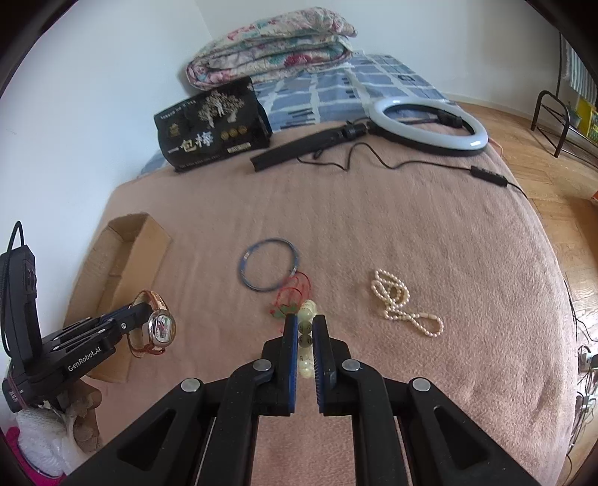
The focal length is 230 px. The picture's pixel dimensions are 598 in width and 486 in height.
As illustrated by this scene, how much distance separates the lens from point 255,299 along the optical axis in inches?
9.70

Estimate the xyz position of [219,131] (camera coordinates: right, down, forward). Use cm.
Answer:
(-15.9, -25.1, 38.0)

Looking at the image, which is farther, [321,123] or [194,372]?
[321,123]

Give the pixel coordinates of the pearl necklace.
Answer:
[404,303]

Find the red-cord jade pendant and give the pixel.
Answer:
[290, 299]

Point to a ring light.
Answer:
[430,125]

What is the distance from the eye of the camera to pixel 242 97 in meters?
0.339

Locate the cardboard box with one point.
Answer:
(123,269)

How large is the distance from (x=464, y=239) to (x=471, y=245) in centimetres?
1.1

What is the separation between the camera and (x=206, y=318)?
247mm

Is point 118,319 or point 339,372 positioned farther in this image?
point 118,319

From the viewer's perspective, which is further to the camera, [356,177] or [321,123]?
[321,123]

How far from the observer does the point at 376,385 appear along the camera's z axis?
2.42 inches

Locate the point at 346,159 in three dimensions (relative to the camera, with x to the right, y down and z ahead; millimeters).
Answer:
(74, -159, 337)

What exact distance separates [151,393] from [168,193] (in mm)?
385

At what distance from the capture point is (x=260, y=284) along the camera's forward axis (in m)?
0.255

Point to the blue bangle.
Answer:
[268,268]

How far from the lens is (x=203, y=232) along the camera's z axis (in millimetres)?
324

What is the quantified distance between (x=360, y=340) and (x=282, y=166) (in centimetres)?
29.6

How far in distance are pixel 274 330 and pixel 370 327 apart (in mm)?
95

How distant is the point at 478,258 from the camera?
0.669ft

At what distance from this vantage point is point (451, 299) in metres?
0.192

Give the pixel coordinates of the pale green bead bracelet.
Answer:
[307,338]
